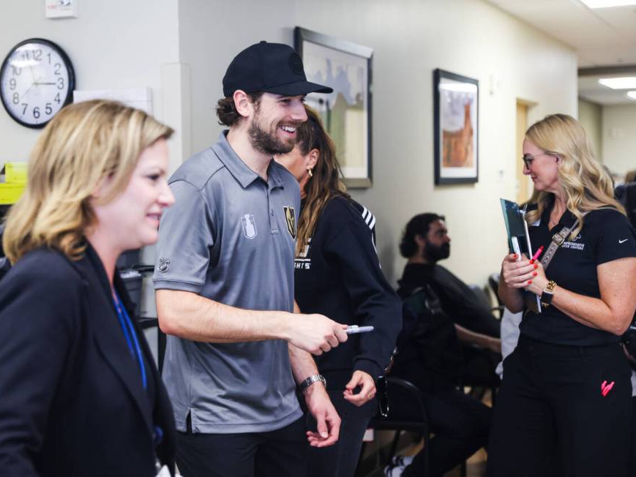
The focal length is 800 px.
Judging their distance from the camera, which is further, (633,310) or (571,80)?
(571,80)

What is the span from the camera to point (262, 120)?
188cm

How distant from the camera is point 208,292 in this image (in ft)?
5.87

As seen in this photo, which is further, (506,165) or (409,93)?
(506,165)

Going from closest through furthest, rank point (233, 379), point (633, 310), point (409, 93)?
point (233, 379) → point (633, 310) → point (409, 93)

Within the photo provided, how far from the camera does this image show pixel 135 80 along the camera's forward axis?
123 inches

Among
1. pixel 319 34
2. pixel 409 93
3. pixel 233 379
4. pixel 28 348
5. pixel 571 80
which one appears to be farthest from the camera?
pixel 571 80

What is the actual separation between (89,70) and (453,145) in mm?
3158

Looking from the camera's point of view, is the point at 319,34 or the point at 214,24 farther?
the point at 319,34

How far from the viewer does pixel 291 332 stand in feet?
5.53

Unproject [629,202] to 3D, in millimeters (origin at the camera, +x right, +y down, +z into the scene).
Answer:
(1405, -164, 3646)

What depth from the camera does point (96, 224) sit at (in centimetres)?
118

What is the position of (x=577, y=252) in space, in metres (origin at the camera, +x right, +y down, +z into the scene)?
(0.84, 0.05, 2.61)

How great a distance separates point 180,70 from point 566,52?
653cm

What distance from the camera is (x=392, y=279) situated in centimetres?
494

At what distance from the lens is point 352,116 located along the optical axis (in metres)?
4.29

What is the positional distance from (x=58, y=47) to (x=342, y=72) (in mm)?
1479

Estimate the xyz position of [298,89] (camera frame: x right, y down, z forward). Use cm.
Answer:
(-4, -34, 186)

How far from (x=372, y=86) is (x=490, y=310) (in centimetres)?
172

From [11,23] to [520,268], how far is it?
2.31 metres

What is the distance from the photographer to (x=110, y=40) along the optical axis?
315 cm

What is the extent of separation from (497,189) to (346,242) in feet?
15.2

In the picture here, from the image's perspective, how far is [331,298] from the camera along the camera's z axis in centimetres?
243
